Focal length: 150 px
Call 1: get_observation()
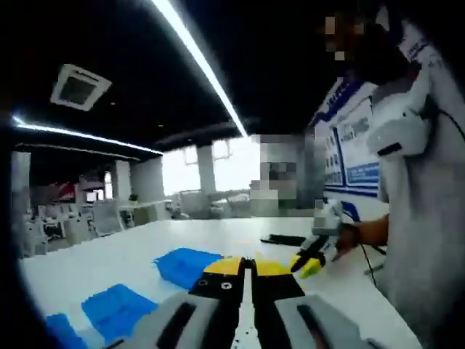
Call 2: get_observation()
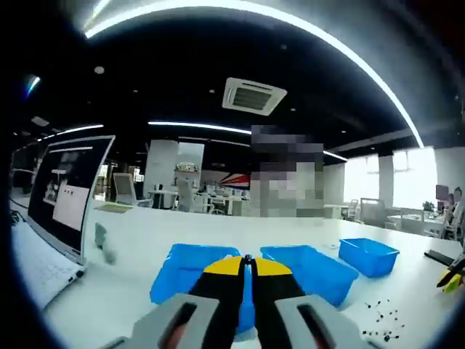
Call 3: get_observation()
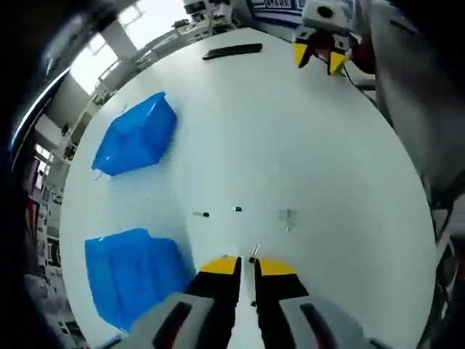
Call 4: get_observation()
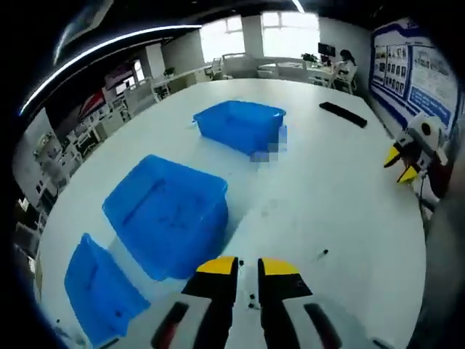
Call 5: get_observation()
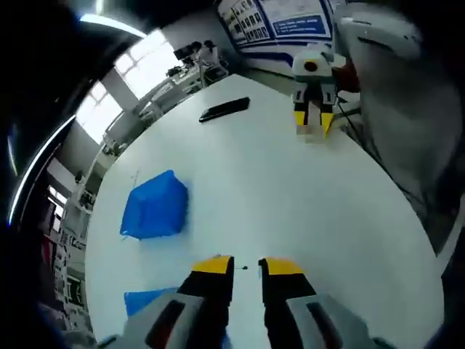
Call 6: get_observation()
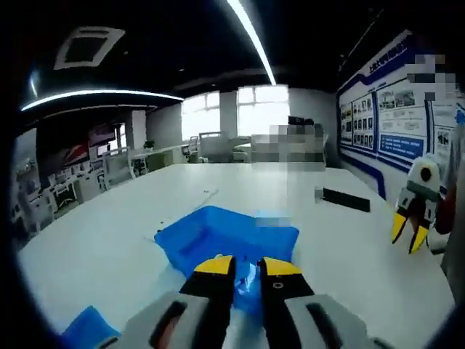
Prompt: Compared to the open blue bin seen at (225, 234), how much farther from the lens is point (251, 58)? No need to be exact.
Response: 2.3 m

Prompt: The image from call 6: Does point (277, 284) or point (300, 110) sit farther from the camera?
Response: point (300, 110)

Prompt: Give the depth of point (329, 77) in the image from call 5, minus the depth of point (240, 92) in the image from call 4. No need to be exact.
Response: -0.4 m

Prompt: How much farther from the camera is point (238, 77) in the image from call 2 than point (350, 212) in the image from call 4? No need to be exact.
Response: 1.7 m

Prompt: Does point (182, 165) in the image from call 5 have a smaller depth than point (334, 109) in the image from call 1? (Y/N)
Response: Y

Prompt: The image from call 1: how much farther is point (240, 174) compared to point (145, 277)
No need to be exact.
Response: 4.6 m

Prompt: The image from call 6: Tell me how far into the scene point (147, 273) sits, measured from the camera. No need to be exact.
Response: 0.2 m

